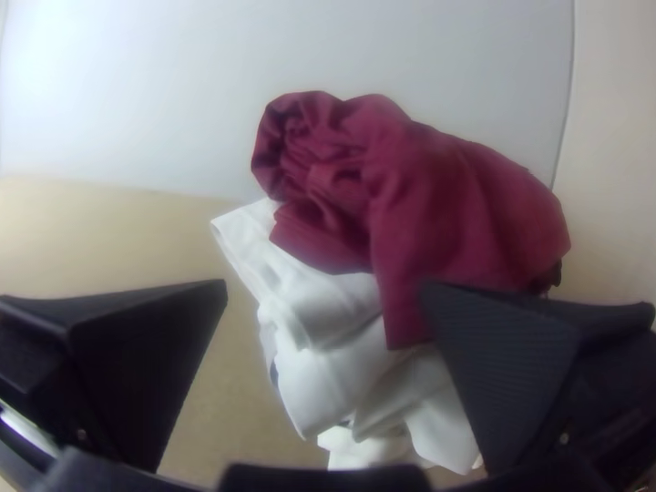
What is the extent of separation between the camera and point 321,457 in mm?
174

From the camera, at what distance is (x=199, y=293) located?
0.292 ft

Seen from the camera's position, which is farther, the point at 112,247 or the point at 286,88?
the point at 286,88

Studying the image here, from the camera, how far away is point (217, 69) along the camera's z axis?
0.548m

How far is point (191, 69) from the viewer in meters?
0.546

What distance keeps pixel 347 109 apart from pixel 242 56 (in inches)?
19.16

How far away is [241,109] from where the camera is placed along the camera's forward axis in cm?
58.8

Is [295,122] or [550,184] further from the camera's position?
[550,184]

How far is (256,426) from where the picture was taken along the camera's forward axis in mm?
190

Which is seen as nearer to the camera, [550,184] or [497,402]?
[497,402]

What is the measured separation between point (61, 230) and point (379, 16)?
0.697 metres

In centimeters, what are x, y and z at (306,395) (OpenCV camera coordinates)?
(-0.9, 6.5, 12.5)

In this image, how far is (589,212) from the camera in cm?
55.4

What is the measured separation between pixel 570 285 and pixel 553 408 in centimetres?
80.1

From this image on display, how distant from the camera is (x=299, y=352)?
0.134 m

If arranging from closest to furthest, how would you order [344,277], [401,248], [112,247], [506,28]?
1. [401,248]
2. [344,277]
3. [112,247]
4. [506,28]

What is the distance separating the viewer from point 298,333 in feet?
0.428

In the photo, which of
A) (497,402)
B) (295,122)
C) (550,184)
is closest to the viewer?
(497,402)

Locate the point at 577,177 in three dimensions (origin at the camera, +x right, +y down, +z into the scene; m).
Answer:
(0.612, -0.146, 0.573)

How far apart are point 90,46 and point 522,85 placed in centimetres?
107.0

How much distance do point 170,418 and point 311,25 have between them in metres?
0.648

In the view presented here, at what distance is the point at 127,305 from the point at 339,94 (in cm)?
60.2

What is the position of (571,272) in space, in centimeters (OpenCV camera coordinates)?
(60.9, 8.9, 61.0)
